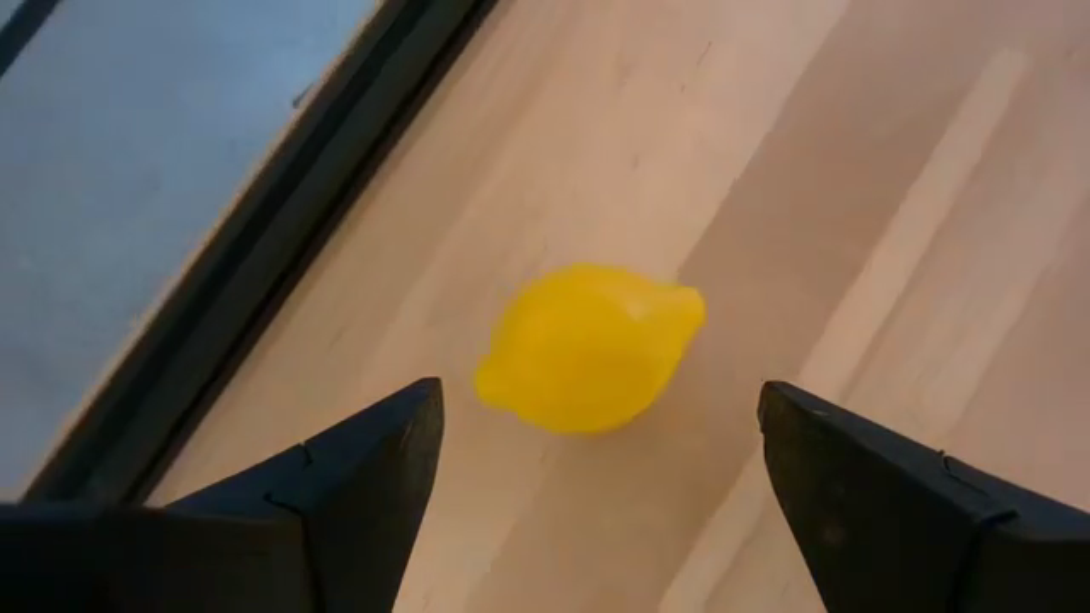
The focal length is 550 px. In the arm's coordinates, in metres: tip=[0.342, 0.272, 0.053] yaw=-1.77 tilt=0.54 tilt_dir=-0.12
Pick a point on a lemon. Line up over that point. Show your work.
Lemon: pixel (588, 346)
Spot straight below the gripper: (596, 410)
Error right in the image ≈ -0.002 m
Error up in the image ≈ 0.015 m
Image right, in the arm's axes = (cos(yaw), sin(yaw)) = (cos(-1.77), sin(-1.77)) = (-0.198, -0.980)
Image up, in the arm's axes = (-sin(yaw), cos(yaw)) = (0.980, -0.198)
Move = error right * image right + error up * image up = -0.002 * (-0.198, -0.980) + 0.015 * (0.980, -0.198) = (0.015, -0.001) m
Goal = tip + move = (0.342, 0.272) + (0.015, -0.001) = (0.357, 0.271) m
Distance to move = sqrt(0.015^2 + (-0.001)^2) = 0.015 m
Lined up to begin with (within 0.02 m)? 0.015 < 0.02, so yes
